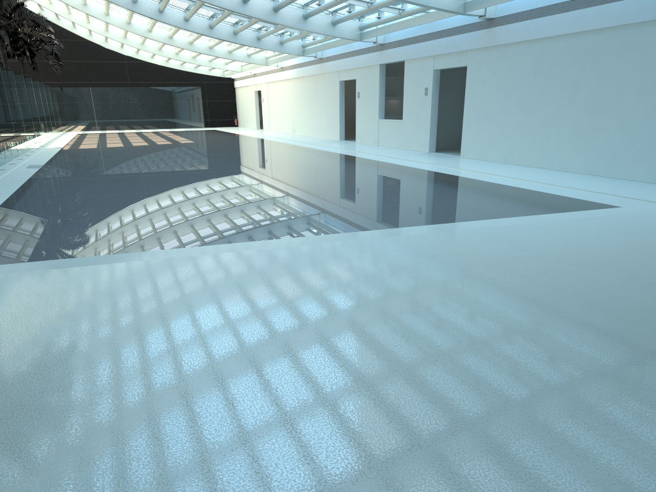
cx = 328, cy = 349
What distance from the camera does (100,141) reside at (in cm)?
2611

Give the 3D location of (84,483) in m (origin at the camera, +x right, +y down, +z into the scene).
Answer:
(-0.97, 0.54, 2.23)

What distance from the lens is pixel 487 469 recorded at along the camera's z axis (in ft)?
7.49

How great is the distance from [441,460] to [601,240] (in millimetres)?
4693

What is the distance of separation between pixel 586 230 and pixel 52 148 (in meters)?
21.5

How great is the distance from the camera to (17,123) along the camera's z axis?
18.8 metres

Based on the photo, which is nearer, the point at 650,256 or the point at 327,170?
the point at 650,256

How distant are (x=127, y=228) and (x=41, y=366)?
14.3ft

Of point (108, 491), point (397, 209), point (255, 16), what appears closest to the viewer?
point (108, 491)

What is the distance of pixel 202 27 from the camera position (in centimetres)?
2181

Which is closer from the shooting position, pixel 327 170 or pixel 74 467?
pixel 74 467

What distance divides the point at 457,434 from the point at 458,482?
1.19 feet

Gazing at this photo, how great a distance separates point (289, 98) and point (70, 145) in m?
11.2

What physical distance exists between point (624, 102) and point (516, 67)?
132 inches

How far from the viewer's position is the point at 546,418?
8.66 ft

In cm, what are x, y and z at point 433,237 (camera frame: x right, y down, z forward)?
(118, -126, 625)

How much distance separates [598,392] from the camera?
2.87 meters

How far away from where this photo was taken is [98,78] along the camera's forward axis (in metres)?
37.1

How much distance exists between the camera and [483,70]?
45.8 ft

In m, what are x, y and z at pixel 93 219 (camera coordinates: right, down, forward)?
(-3.29, -1.83, 7.82)

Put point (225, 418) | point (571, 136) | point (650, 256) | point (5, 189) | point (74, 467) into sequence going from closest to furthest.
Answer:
1. point (74, 467)
2. point (225, 418)
3. point (650, 256)
4. point (5, 189)
5. point (571, 136)

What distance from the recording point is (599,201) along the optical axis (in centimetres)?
856

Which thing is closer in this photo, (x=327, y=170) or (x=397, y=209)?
(x=397, y=209)
